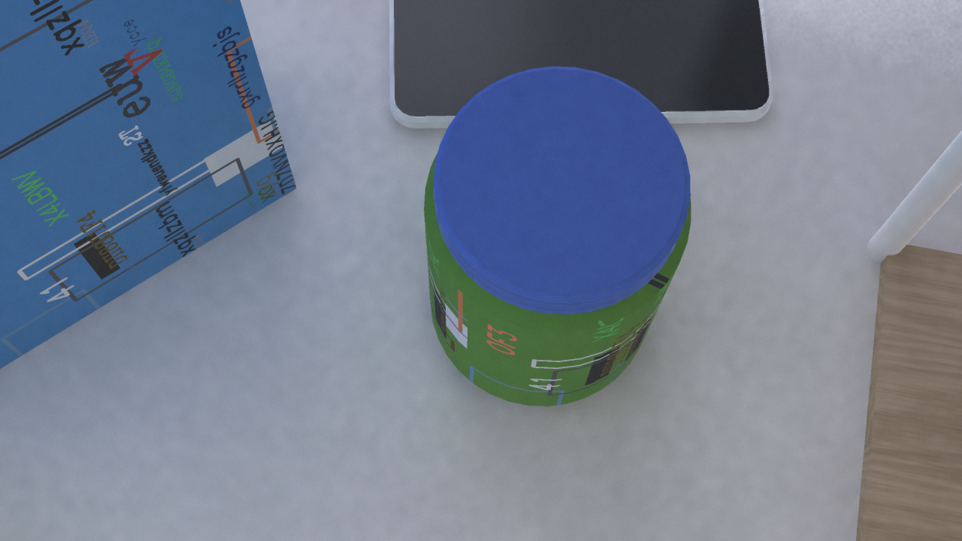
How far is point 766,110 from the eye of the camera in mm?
504

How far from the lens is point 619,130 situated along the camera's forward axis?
37.6 centimetres

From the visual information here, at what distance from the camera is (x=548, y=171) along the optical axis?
1.217 ft

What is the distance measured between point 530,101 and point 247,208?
0.487ft

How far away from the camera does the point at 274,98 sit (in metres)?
0.508

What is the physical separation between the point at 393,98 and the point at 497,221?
14.9cm

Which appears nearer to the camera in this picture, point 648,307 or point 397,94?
point 648,307

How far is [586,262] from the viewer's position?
36.2cm

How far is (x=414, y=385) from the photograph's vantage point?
0.469 meters

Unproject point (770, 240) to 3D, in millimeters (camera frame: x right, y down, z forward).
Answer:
(111, -12, 490)

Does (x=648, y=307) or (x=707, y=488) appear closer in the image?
(x=648, y=307)

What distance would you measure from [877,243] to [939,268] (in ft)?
0.081

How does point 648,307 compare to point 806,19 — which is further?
point 806,19

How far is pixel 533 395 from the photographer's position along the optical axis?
44.7 centimetres

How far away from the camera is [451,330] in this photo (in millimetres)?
429

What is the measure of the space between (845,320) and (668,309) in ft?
0.218

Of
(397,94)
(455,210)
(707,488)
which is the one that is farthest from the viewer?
(397,94)

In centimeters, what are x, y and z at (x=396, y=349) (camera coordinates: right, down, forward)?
(-3.1, 2.9, 47.3)

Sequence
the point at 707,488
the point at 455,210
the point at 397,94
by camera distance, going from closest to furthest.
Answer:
the point at 455,210 < the point at 707,488 < the point at 397,94

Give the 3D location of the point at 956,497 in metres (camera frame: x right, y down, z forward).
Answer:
(0.167, 0.079, 0.449)

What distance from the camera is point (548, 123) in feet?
1.234

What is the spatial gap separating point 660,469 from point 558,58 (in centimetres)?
16.5

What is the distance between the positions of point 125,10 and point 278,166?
13.5cm
